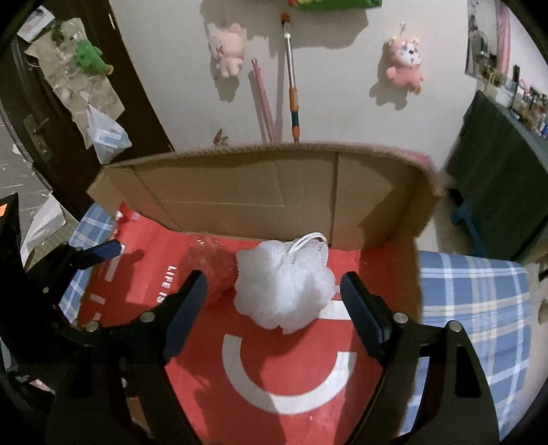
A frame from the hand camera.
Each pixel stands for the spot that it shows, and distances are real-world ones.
From pixel 450,185, how far is pixel 166,346? 151.9 cm.
Find the difference in distance from the camera, pixel 183,235 versus pixel 166,346. 23.2 cm.
How much distance separates the camera from pixel 127,209? 26.1 cm.
depth from camera for pixel 107,295 21.6 cm.
Checking: how far is pixel 182,107 from pixel 183,235? 114.9 cm.
